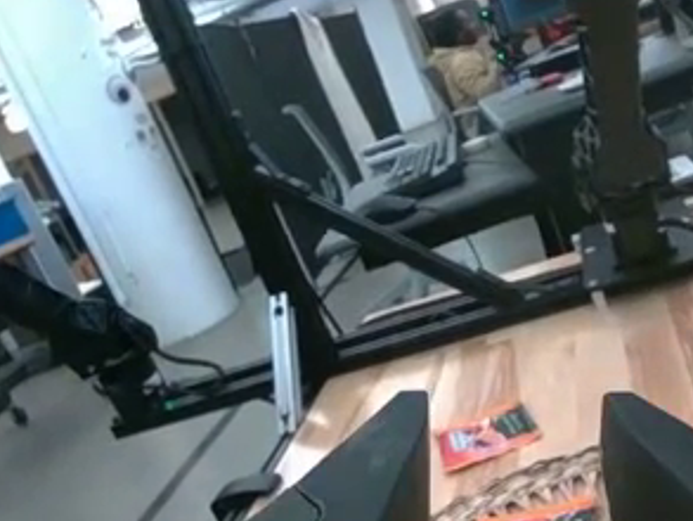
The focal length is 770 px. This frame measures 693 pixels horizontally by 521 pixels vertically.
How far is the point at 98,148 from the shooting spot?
162.88 inches

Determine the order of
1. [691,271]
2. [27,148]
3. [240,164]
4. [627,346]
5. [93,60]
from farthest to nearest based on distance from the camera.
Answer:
[27,148] > [93,60] > [240,164] > [691,271] > [627,346]

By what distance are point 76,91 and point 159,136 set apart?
0.458 metres

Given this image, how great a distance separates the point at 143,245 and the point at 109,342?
3435 mm

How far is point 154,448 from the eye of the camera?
3.266m

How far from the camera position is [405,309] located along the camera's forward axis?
889mm

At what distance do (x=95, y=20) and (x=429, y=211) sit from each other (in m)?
3.545

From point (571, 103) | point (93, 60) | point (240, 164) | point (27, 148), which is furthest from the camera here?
point (27, 148)

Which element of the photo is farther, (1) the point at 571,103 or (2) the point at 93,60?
(2) the point at 93,60

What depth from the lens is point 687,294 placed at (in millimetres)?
666

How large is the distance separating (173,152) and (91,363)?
360.3 centimetres

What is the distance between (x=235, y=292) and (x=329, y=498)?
4.449 metres

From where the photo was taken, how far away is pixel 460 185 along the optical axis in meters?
1.187

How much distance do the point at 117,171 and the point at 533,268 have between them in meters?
3.595

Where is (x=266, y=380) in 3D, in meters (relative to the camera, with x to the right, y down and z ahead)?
(-0.085, 0.132, 0.860)

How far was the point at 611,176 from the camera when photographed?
26.95 inches

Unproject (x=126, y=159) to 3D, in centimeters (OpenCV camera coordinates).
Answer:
(-111.7, -51.5, 417.7)

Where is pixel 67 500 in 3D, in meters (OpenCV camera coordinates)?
(-1.066, 0.932, 3.099)

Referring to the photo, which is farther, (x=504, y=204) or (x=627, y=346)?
(x=504, y=204)

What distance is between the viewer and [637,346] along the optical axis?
61.2 centimetres

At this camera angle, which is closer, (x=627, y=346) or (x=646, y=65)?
(x=627, y=346)

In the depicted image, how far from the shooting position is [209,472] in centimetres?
283.2

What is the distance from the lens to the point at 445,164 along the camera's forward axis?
1.243 metres
